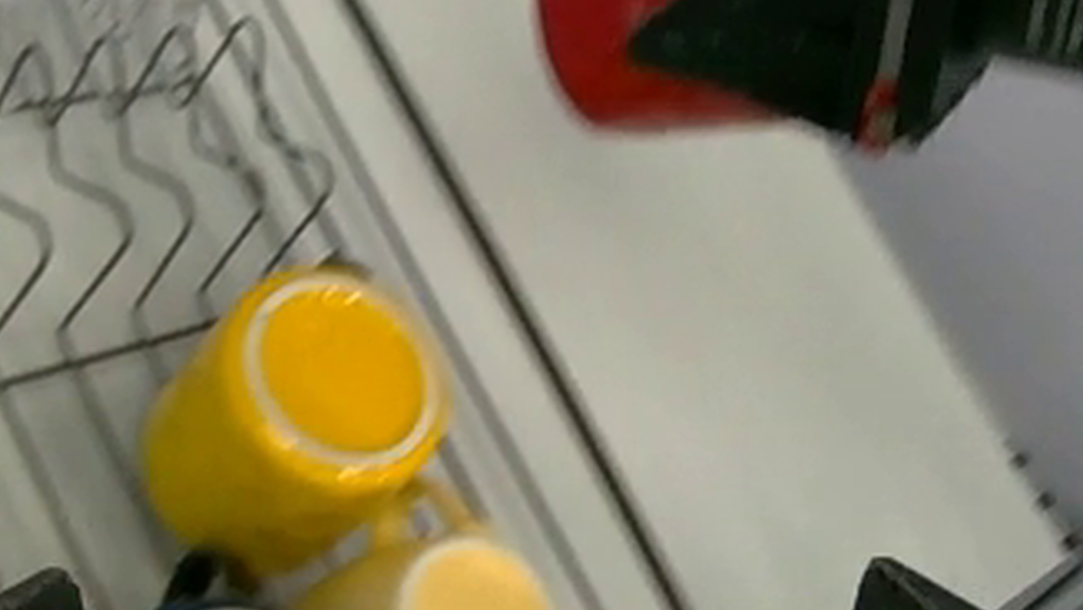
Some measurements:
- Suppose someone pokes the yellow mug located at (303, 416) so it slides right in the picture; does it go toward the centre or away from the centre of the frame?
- toward the centre
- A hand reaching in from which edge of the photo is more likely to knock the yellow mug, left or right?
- left
